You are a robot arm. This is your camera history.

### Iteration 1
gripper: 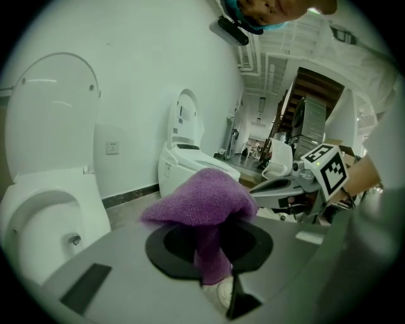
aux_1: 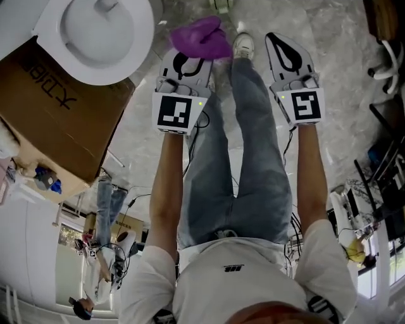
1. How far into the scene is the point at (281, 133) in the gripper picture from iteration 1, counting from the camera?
2.042 metres.

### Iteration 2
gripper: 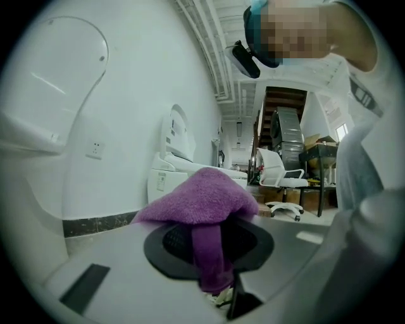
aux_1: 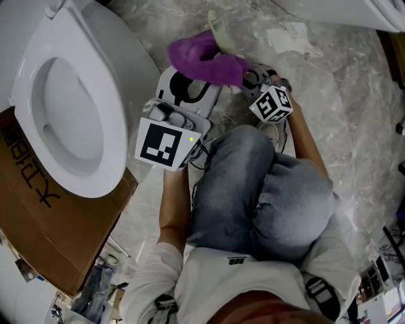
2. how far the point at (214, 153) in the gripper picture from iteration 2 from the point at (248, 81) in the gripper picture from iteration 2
1.901 metres.
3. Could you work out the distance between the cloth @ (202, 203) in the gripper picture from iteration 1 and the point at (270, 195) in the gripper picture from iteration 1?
0.134 metres.
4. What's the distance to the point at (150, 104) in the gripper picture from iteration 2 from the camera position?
0.629 metres.
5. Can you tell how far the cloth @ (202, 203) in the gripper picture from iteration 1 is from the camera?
0.072 metres.
